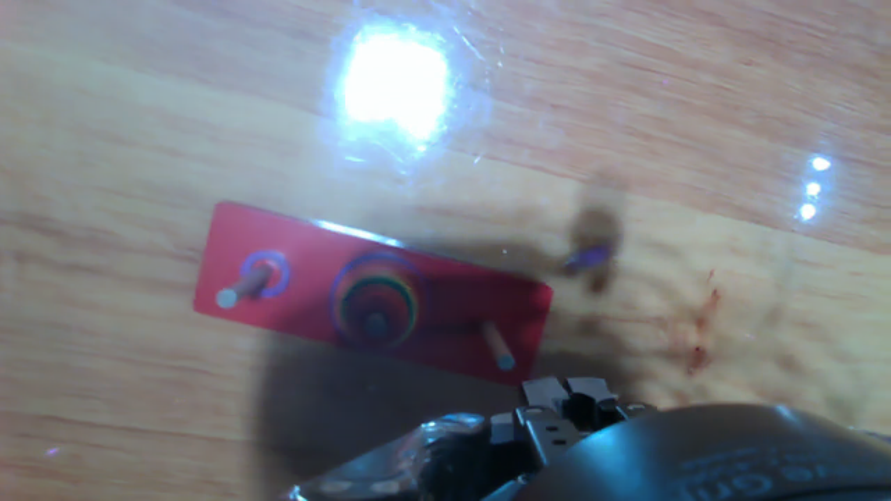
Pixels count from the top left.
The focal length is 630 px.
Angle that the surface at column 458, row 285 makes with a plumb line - 89 deg
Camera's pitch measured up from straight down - 9 deg
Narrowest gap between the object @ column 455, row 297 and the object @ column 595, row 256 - 1.5cm
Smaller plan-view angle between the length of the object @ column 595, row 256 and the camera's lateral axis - 14 deg
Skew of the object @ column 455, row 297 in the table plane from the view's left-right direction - 15 deg
